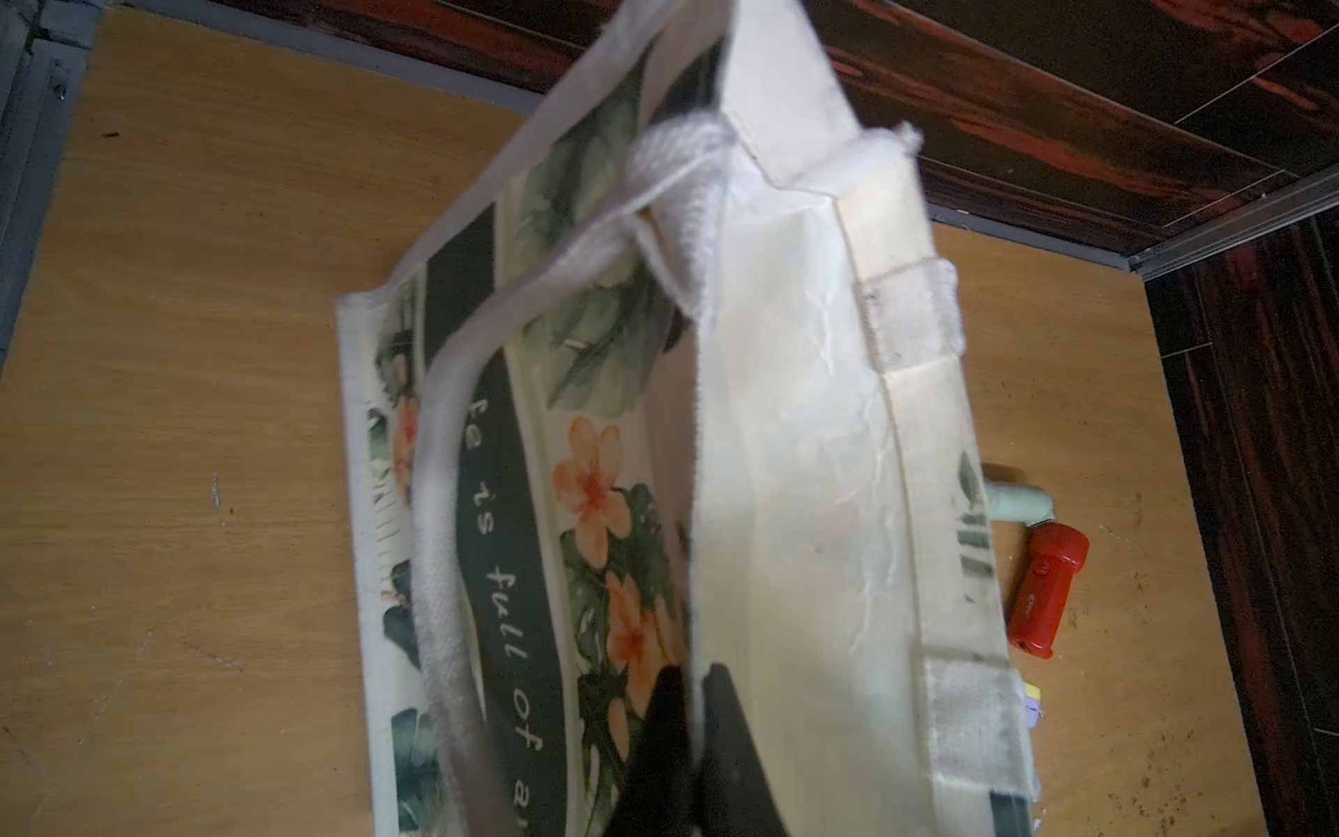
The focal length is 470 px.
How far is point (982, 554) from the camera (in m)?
0.18
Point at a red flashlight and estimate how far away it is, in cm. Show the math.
Pixel: (1057, 550)
Edges: (1023, 650), (1065, 526)
Apparent size = sqrt((1065 - 1023)^2 + (650 - 526)^2) = 131 px
Physical size: about 12.4 cm
Depth = focal length * physical size / apparent size = 470 * 12.4 / 131 = 44.5 cm
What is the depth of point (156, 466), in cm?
26.7
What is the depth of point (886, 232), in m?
0.16
